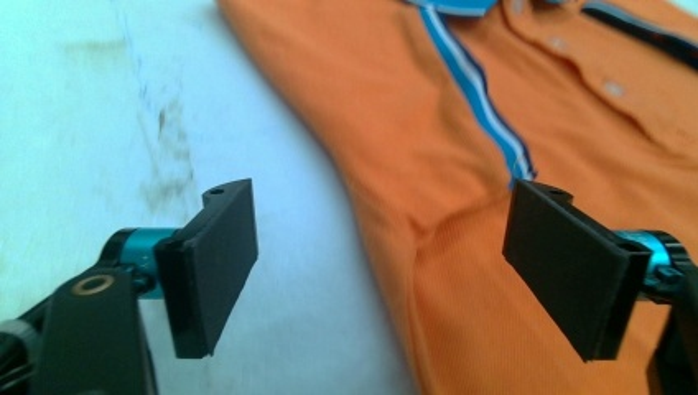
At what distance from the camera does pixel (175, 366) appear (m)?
~0.097 meters
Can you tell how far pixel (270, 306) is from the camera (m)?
~0.114 meters
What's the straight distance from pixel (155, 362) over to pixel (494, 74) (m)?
~0.224 meters
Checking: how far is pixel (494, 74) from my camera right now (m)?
~0.220 meters
